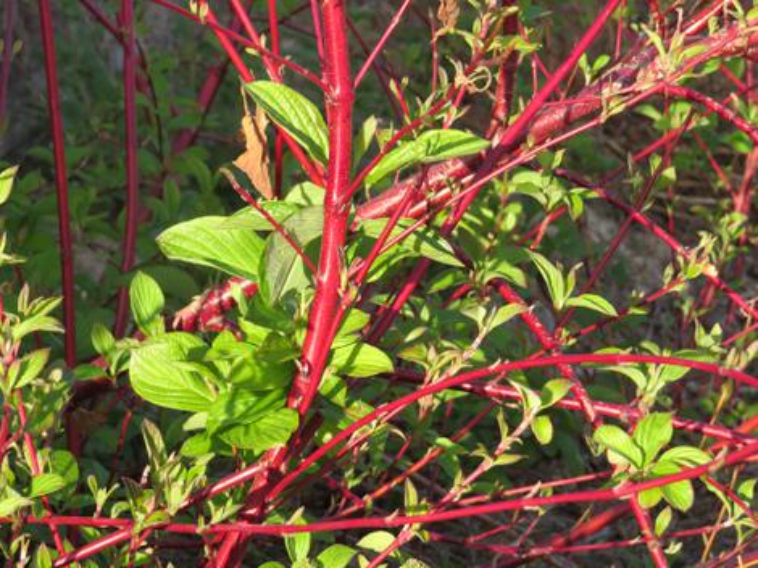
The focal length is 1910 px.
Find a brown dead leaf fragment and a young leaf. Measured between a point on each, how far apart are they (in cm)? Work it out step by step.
Brown dead leaf fragment: at (255, 152), depth ≈ 91.8 cm
Young leaf: at (426, 152), depth ≈ 90.7 cm
Gap in the image plane ≈ 8.2 cm
Depth gap = 91.8 − 90.7 = 1.1 cm
Distance = √(gap in the image plane² + depth gap²) = √(8.2² + 1.1²) = 8.3 cm
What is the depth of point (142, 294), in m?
1.028
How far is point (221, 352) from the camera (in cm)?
94.4
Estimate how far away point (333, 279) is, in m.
0.913
